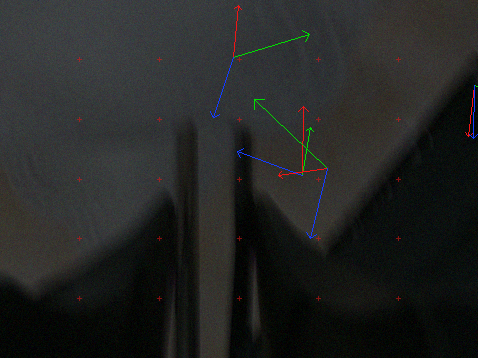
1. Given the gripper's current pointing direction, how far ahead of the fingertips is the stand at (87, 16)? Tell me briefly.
Approximately 1.5 cm.
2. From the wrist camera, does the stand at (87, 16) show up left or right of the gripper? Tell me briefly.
Left, that's it.
